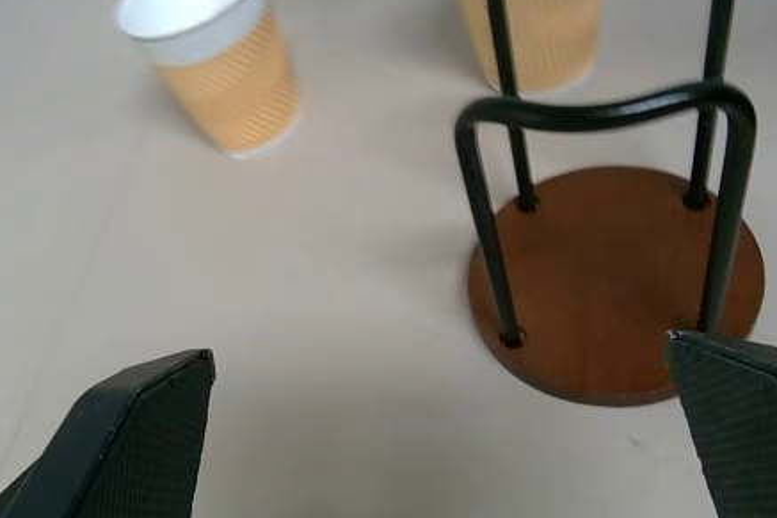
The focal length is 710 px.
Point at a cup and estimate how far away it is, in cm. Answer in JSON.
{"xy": [232, 63], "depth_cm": 33.4}
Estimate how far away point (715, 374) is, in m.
0.090
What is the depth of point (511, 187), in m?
0.295
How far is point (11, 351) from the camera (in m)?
0.334
